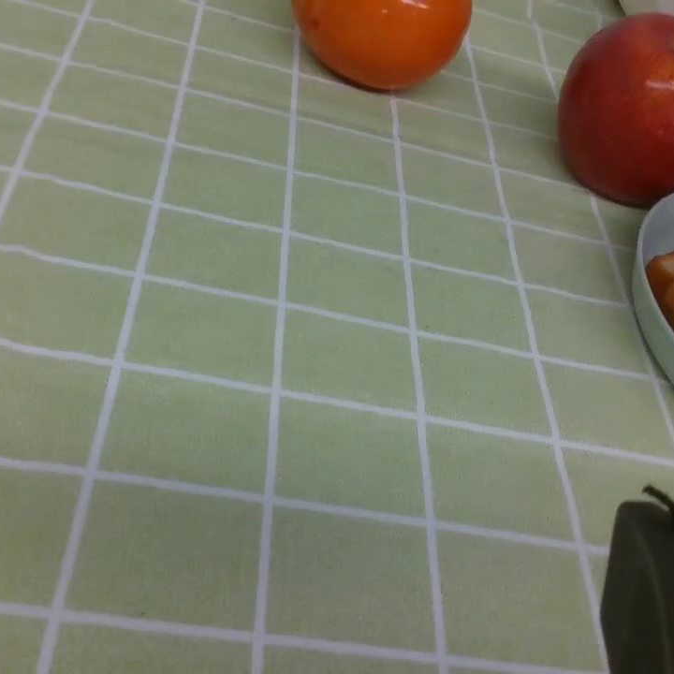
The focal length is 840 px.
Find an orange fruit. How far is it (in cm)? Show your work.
Pixel: (384, 43)
Opposite edges: (308, 45), (460, 45)
Size in pixels = 460 - 308 = 152 px
Physical size ≈ 6.8 cm
Distance = focal length · physical size / size in pixels = 840 · 6.8 / 152 = 37.6 cm
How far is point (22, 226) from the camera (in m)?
0.27
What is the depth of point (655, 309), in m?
0.32
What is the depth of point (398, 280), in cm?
30.9
